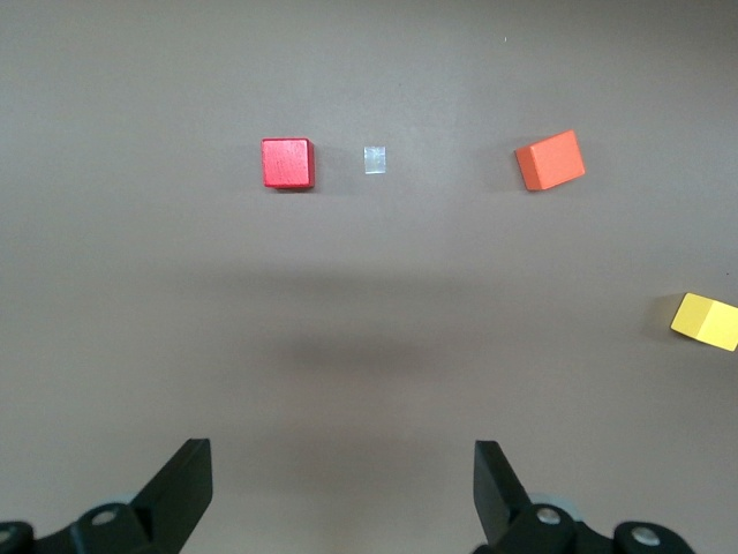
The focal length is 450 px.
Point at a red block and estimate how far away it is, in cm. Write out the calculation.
Location: (288, 161)
Endpoints: (262, 163), (314, 163)
Size in the image = 314 - 262 = 52 px
True size ≈ 5.5 cm
Depth = focal length * true size / size in the image = 450 * 5.5 / 52 = 47.6 cm
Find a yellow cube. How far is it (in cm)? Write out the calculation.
Location: (706, 320)
Endpoints: (702, 341), (715, 301)
Size in the image = sqrt((715 - 702)^2 + (341 - 301)^2) = 42 px
True size ≈ 4.8 cm
Depth = focal length * true size / size in the image = 450 * 4.8 / 42 = 51.4 cm
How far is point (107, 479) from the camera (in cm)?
59.4
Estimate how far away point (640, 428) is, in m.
0.590
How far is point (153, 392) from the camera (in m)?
0.570
